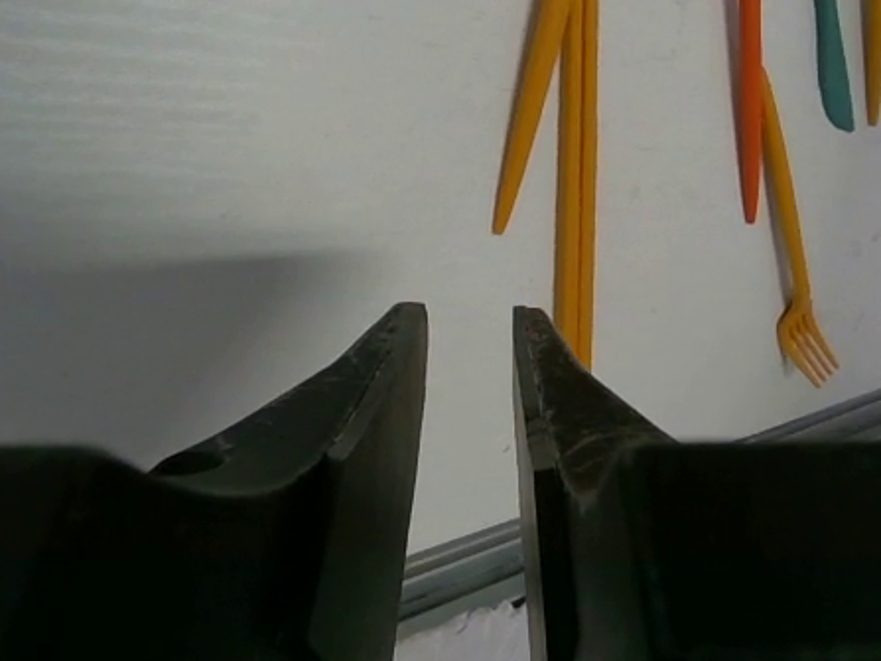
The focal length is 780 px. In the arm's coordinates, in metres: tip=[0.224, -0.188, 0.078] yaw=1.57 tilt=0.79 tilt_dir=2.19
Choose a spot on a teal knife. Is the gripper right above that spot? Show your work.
Teal knife: at (828, 32)
Going straight down, the gripper lands at: (315, 216)
Gap right in the picture ≈ 0.206 m
Gap up in the picture ≈ 0.021 m
Picture right, in the arm's axes = (cos(yaw), sin(yaw)) = (cos(1.57), sin(1.57)) = (0.001, 1.000)
Picture up, in the arm's axes = (-sin(yaw), cos(yaw)) = (-1.000, 0.001)
Move = gap right * picture right + gap up * picture up = 0.206 * (0.001, 1.000) + 0.021 * (-1.000, 0.001) = (-0.021, 0.206) m
Goal = tip + move = (0.224, -0.188) + (-0.021, 0.206) = (0.203, 0.018) m
Distance to move = sqrt((-0.021)^2 + 0.206^2) = 0.207 m
Lined up (within 0.02 m)? 0.207 >= 0.02, so no
